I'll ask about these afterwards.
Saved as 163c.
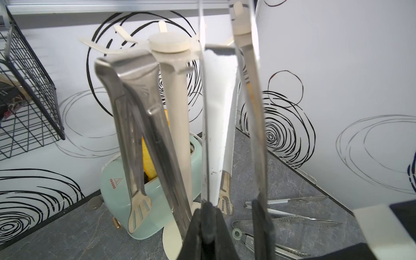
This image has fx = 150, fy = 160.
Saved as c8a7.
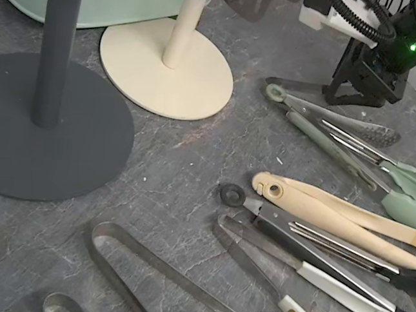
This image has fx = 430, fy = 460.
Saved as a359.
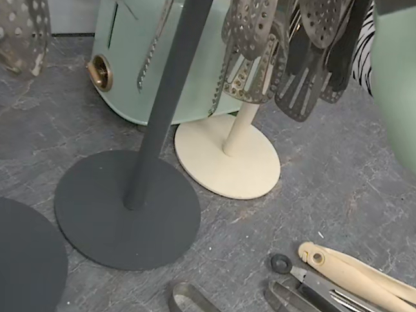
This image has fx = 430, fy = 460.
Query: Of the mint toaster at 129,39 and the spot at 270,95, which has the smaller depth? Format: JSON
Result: {"estimate": "spot at 270,95"}
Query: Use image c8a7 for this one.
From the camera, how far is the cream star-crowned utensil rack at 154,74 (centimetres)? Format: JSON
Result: {"estimate_cm": 44.2}
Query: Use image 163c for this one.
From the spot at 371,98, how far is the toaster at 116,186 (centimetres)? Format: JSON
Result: {"estimate_cm": 58.9}
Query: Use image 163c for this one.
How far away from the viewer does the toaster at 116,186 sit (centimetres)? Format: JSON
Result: {"estimate_cm": 27.7}
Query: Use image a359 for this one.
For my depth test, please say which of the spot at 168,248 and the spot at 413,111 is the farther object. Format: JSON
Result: {"estimate": "spot at 168,248"}
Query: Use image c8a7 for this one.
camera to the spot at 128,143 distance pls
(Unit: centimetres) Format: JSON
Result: {"estimate_cm": 38.8}
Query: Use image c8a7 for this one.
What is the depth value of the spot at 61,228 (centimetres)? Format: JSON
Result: {"estimate_cm": 32.9}
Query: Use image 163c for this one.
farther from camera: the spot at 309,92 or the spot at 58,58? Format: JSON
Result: {"estimate": "spot at 309,92"}
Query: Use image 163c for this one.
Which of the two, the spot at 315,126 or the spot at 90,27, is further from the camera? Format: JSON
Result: {"estimate": "spot at 315,126"}
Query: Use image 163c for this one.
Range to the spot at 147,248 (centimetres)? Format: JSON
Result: {"estimate_cm": 34.5}
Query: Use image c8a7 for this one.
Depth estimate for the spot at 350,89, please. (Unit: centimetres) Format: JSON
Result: {"estimate_cm": 50.7}
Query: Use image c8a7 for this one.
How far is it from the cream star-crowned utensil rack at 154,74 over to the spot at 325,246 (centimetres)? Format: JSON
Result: {"estimate_cm": 22.9}
